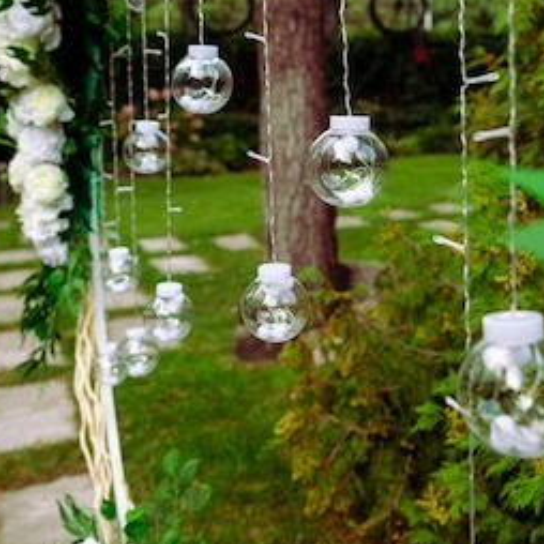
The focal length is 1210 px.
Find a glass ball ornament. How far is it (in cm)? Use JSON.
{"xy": [519, 386], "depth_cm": 85.1}
